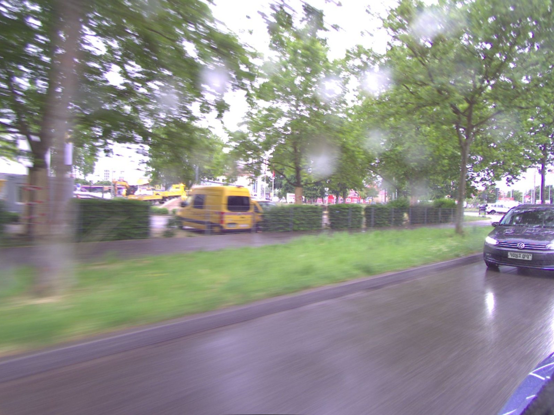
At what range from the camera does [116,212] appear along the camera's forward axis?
12.3m

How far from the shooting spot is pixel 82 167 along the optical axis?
6660 centimetres

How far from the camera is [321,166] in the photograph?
24.8 metres

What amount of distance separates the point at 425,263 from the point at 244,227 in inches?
371

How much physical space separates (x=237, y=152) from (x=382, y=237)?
10918mm

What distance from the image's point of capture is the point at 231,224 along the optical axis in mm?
16886

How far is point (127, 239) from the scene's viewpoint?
12503mm

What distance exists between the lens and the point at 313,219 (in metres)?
19.3

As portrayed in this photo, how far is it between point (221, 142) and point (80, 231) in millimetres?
8382

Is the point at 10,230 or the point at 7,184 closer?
the point at 10,230

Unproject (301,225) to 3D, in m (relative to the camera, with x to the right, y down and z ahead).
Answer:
(1.34, 0.92, 18.67)

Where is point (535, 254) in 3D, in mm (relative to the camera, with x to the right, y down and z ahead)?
(5727, 989, 7860)

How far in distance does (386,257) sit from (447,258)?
228 cm

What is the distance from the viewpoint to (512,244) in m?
8.27

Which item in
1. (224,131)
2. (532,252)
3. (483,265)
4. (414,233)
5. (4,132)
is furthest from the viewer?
(4,132)

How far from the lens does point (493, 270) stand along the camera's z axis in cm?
843

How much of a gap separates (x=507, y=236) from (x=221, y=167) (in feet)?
55.6

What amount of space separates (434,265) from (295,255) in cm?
338

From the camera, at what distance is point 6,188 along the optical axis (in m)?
21.1

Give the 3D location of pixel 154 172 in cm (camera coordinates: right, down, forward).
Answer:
(-659, -179, 1821)

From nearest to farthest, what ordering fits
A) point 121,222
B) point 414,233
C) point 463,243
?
1. point 463,243
2. point 121,222
3. point 414,233

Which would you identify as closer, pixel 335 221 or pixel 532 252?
pixel 532 252

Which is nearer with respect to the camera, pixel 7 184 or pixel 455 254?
pixel 455 254
